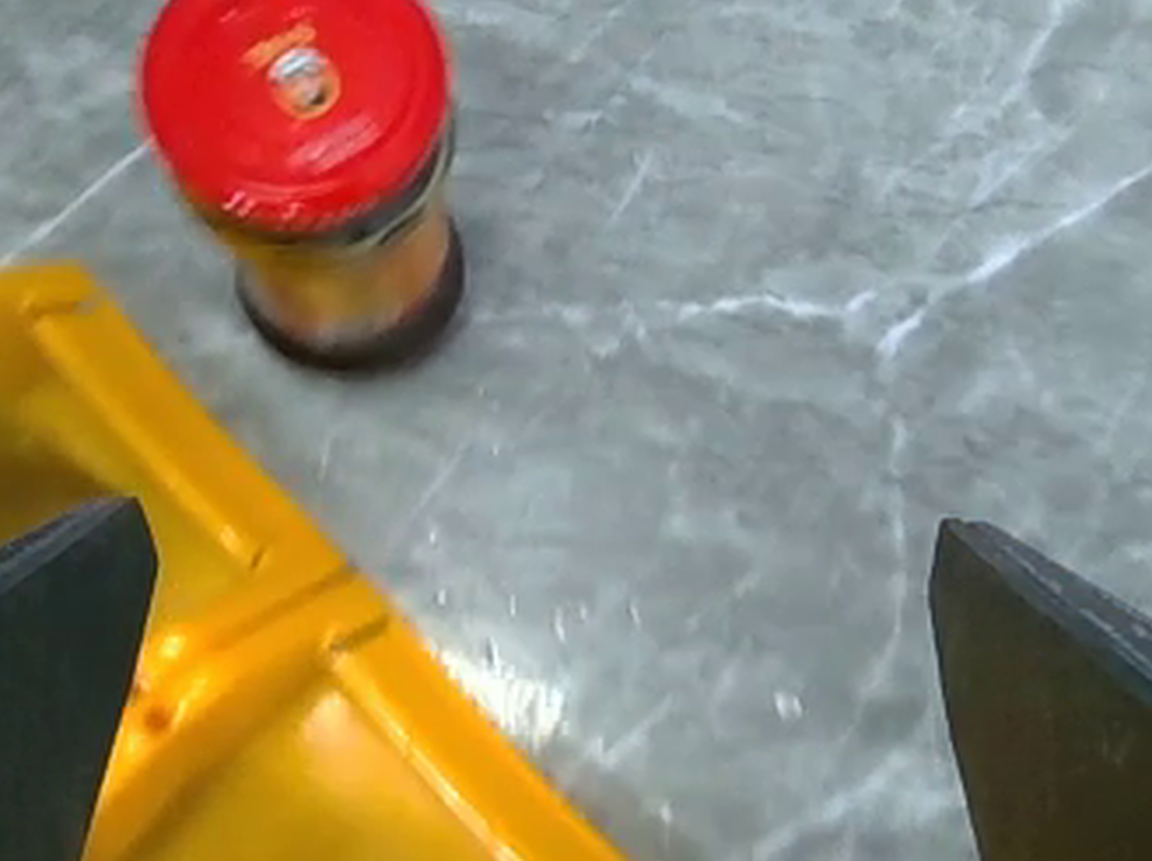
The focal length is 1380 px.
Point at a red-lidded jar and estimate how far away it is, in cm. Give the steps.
Pixel: (292, 71)
Edges: (168, 169), (451, 145)
Apparent size = √((451 - 168)² + (169 - 145)²) = 284 px
Actual size ≈ 6.0 cm
Distance from the camera = focal length × actual size / apparent size = 1380 × 6.0 / 284 = 29.2 cm
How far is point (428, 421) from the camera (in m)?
0.410
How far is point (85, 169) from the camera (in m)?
0.426
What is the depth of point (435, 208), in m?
0.332
